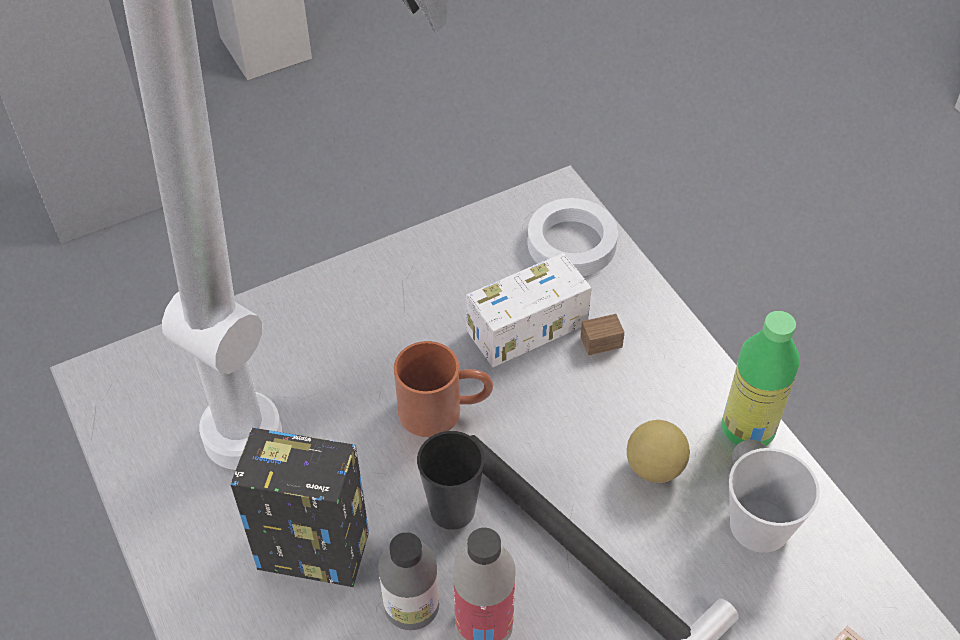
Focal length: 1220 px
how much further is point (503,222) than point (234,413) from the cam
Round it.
0.3 meters
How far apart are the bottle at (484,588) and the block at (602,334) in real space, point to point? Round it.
0.4 meters
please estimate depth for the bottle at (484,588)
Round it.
1.1 meters
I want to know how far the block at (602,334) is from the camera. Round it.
1.4 meters
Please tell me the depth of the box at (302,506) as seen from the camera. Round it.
1.1 meters
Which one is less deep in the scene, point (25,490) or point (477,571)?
point (477,571)
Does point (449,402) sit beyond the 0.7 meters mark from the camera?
yes
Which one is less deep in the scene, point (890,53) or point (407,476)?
point (407,476)
